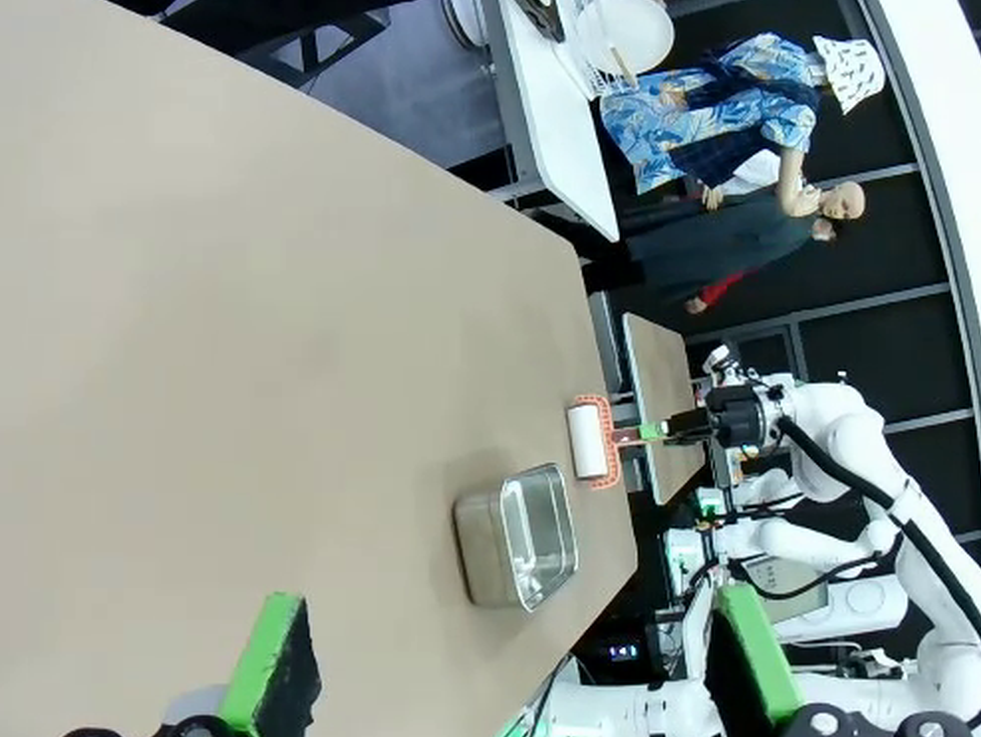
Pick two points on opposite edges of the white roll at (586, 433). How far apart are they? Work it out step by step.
Real span: about 10.5 cm
Endpoints: (582, 405), (594, 477)
Span in pixels = sqrt((594 - 582)^2 + (477 - 405)^2) = 73 px
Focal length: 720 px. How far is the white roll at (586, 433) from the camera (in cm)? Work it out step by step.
Distance from the camera = focal length * real span / span in pixels = 720 * 10.5 / 73 = 103.6 cm
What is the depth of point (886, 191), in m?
3.60
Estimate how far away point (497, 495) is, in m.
0.63
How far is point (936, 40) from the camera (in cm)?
321.8
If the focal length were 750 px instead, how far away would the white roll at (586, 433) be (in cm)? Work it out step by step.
Distance from the camera = focal length * real span / span in pixels = 750 * 10.5 / 73 = 107.9 cm
